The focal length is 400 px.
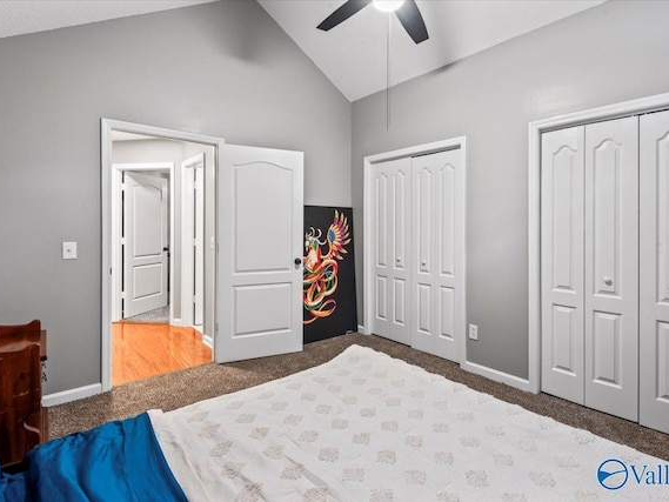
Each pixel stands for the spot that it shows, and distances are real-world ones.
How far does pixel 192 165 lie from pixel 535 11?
362 cm

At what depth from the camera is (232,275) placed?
357 centimetres

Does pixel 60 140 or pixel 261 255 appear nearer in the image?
pixel 60 140

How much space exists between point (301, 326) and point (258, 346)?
1.56 ft

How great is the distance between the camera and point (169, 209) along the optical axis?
220 inches

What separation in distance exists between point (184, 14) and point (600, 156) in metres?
3.31

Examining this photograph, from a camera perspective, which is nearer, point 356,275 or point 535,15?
point 535,15

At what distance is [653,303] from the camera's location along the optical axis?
7.72ft

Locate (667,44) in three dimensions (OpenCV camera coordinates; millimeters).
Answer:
(1925, -1196, 2255)

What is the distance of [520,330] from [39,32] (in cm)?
395

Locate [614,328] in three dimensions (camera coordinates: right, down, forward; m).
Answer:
(1.81, 0.50, 2.53)

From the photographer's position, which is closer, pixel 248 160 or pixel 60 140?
pixel 60 140

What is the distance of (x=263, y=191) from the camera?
3.69 m

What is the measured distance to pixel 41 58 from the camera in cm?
266

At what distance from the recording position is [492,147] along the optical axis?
3149 millimetres

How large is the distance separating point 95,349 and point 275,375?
1338 millimetres

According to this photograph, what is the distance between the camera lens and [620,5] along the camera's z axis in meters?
2.42

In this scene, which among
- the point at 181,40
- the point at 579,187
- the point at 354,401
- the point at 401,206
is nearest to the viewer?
the point at 354,401

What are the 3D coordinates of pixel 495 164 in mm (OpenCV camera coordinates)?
(1285, -692, 3133)

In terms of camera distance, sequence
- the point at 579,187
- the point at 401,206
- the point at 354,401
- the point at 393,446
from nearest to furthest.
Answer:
1. the point at 393,446
2. the point at 354,401
3. the point at 579,187
4. the point at 401,206

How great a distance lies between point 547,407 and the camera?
2.67 metres

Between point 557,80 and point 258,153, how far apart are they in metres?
2.45

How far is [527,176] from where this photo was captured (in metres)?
2.93
